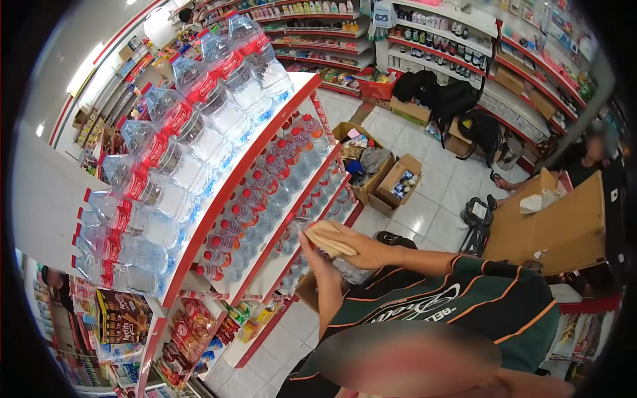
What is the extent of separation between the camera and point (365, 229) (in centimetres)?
156.5

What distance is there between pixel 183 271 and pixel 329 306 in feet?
1.407

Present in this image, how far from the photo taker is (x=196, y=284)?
0.761 metres

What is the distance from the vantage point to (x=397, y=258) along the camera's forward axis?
0.388 meters

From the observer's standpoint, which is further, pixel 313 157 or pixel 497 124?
pixel 497 124

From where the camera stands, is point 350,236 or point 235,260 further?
point 235,260

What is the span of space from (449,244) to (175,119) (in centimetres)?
172.0

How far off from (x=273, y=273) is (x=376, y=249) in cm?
85.3

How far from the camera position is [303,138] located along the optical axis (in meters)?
0.735

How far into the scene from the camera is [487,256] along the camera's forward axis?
3.389 ft

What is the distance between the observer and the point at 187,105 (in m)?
0.335

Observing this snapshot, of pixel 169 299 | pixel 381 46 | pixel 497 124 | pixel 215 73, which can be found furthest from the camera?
pixel 381 46

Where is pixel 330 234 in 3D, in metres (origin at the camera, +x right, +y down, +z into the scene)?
(0.008, 0.070, 0.435)

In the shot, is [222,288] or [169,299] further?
[222,288]

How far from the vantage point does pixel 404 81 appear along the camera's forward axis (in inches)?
60.44

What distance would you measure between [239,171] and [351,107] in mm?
1900

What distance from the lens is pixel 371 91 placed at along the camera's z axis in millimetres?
1852

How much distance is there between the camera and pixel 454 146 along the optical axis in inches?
61.99

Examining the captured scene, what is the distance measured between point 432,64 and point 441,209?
53.20 inches

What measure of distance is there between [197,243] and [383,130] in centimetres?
182.4

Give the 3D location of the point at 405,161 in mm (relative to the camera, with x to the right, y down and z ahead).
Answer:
(554, -279, 1353)

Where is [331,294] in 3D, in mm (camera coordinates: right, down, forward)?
(10, 205, 416)

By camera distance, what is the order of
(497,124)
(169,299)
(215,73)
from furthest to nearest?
(497,124) > (169,299) > (215,73)
